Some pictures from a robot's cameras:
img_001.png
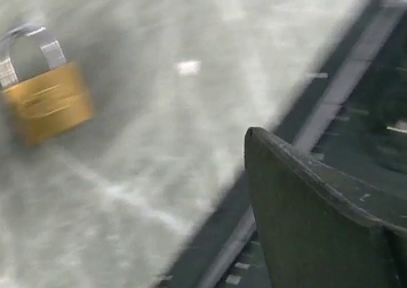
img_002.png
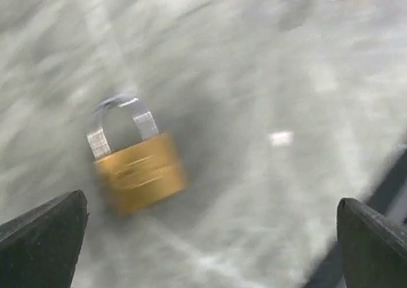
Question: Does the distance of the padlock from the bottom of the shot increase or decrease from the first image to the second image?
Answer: decrease

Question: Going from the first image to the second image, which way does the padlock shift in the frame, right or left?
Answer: right

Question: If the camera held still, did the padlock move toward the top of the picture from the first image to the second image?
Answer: no

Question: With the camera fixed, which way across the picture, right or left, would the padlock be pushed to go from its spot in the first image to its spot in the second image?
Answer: right

